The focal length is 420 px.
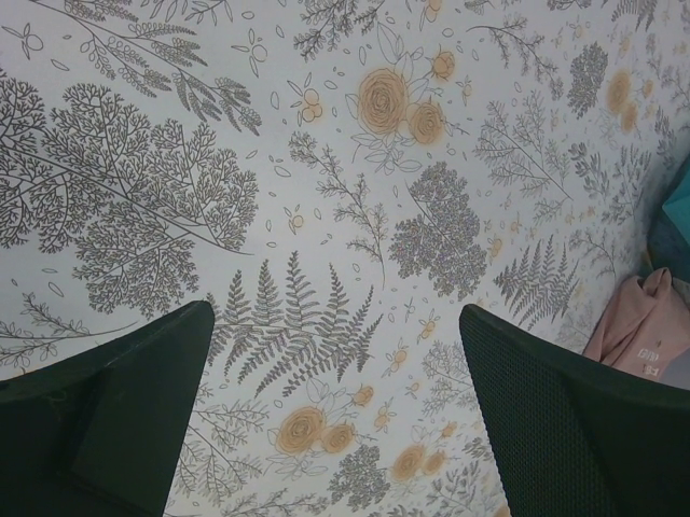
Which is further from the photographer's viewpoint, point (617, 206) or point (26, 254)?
point (617, 206)

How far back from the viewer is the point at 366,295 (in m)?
0.30

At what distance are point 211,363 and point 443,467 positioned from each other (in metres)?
0.30

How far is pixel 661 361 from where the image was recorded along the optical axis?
2.109 ft

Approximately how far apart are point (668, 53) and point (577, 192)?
18.1 centimetres

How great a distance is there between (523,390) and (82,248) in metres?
0.20

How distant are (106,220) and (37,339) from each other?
0.216ft

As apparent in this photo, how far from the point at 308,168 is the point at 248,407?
160mm

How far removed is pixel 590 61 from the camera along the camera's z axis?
0.37m

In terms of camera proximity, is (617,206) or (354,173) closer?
(354,173)

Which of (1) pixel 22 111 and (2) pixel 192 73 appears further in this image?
(2) pixel 192 73

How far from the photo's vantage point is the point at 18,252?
7.30 inches

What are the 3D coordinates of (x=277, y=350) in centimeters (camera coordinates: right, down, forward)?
(-3.9, 5.8, 27.7)

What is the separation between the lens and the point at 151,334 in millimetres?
110

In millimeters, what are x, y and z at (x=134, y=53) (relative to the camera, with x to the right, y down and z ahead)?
(-90, -93, 186)

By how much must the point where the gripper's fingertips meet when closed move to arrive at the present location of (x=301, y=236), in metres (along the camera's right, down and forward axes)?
(-0.020, -0.034, 0.112)

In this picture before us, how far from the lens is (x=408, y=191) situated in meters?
0.30

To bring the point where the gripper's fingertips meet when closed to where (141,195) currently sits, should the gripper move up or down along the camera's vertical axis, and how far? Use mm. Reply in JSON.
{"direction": "up", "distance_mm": 51}

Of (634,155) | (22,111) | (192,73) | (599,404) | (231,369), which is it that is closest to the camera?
(599,404)

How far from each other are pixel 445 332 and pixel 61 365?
322 mm

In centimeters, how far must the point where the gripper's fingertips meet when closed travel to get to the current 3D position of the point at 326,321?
14.5

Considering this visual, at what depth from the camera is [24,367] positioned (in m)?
0.20

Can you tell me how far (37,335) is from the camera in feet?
0.65

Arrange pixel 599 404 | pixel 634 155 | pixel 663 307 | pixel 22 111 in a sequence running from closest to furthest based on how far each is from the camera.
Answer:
pixel 599 404
pixel 22 111
pixel 634 155
pixel 663 307

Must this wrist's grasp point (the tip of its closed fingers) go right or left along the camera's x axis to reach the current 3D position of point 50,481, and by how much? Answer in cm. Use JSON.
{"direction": "left", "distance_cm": 4.6}

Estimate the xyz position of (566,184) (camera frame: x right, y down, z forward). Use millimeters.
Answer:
(221, -75, 403)

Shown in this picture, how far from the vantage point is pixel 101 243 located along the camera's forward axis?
0.20m
